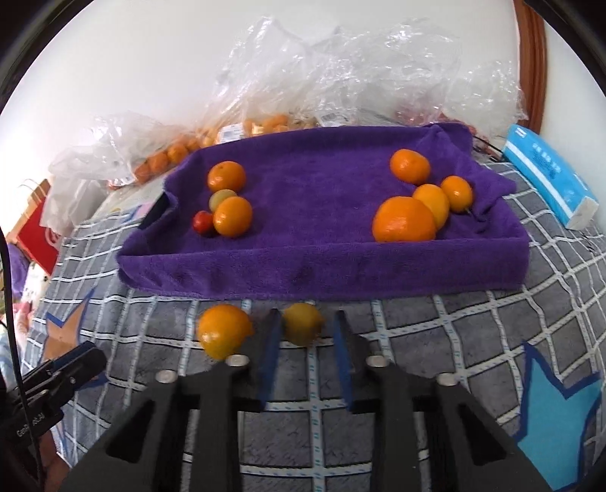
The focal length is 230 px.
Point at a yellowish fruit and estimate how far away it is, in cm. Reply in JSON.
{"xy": [303, 321], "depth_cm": 11.8}
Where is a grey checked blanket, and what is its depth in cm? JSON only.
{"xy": [472, 335], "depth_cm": 11.1}
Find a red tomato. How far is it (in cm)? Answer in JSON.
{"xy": [203, 219], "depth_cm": 18.3}
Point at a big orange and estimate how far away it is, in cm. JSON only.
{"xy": [402, 217], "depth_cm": 13.2}
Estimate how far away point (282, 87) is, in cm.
29.6
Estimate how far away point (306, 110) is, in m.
0.284
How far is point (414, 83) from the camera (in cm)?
21.6
